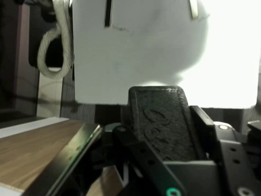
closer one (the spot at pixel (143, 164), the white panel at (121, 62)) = The spot at pixel (143, 164).
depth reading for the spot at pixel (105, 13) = 35.3 centimeters.
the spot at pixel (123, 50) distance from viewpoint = 34.9 centimeters.
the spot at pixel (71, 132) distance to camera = 114.8 centimeters.
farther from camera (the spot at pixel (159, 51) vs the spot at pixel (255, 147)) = The spot at pixel (159, 51).
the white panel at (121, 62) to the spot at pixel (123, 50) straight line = 2.2 centimeters.
